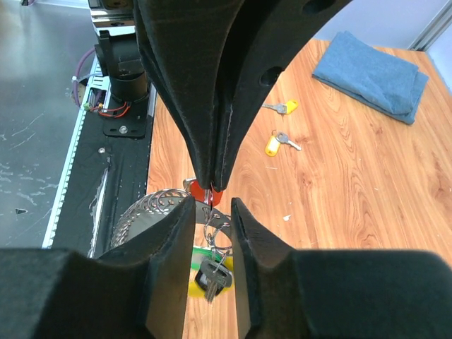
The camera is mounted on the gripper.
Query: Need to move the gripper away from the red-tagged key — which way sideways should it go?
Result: Right.
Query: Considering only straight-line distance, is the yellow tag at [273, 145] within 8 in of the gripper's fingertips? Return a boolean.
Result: False
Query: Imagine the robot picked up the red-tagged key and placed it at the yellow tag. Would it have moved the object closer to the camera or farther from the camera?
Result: Farther.
